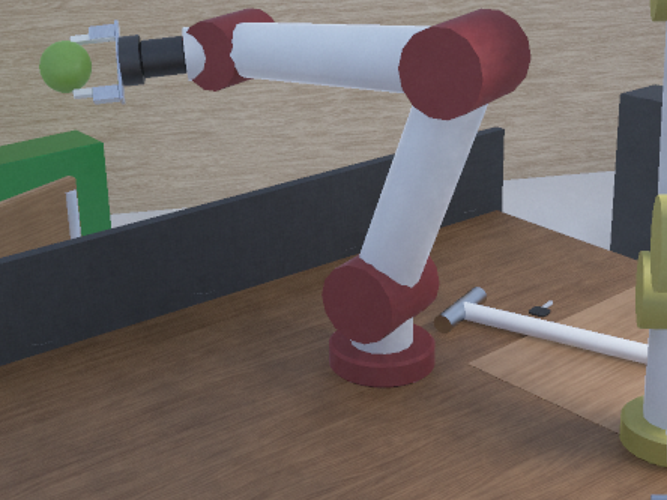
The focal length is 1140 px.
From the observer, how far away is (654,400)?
1.287 meters

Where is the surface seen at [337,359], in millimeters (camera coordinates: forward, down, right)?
(1467, 140, 4)

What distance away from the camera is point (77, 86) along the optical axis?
1.657 m

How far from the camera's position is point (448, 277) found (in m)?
1.768

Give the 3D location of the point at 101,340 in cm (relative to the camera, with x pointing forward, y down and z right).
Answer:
(158.3, 12.7, -32.6)

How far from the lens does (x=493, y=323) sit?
159.1 centimetres

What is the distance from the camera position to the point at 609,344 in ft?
4.952

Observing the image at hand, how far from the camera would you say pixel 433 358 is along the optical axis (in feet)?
4.865

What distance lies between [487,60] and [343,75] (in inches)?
9.60

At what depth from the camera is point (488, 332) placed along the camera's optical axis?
1591 mm

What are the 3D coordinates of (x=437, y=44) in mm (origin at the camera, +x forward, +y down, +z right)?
(1240, -223, 112)

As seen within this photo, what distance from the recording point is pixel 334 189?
178.8 cm

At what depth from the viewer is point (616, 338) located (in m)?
1.512
